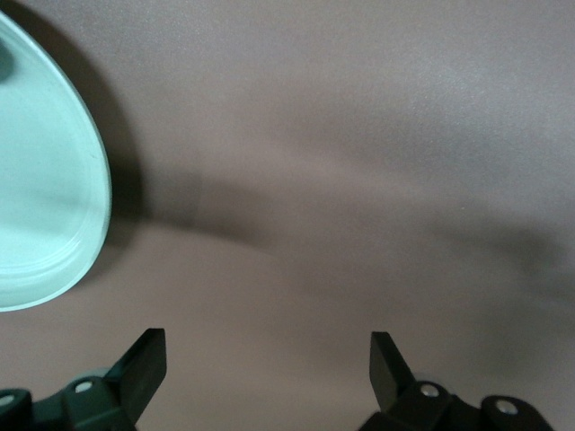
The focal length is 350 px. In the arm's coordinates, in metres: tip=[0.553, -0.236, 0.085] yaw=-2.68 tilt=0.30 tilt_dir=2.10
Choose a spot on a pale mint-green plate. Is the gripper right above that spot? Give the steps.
Pale mint-green plate: pixel (55, 172)
Going straight down, the gripper lands at: (272, 258)
Error right in the image ≈ -0.134 m
Error up in the image ≈ 0.068 m
Image right, in the arm's axes = (cos(yaw), sin(yaw)) = (cos(-2.68), sin(-2.68)) = (-0.895, -0.445)
Image up, in the arm's axes = (-sin(yaw), cos(yaw)) = (0.445, -0.895)
Move = error right * image right + error up * image up = -0.134 * (-0.895, -0.445) + 0.068 * (0.445, -0.895) = (0.150, -0.001) m
Target = tip + move = (0.553, -0.236) + (0.150, -0.001) = (0.703, -0.237) m
Distance to move = sqrt(0.150^2 + (-0.001)^2) = 0.150 m
Lined up (within 0.02 m)? 0.150 >= 0.02, so no
